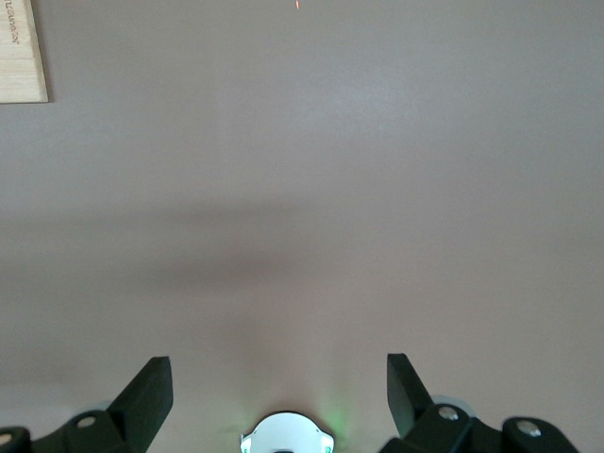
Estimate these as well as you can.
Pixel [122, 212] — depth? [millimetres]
648 millimetres
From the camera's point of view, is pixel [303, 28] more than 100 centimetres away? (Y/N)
N
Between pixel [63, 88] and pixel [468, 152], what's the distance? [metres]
0.685 metres
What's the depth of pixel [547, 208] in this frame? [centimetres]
63.3 centimetres
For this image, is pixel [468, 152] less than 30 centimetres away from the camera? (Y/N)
N
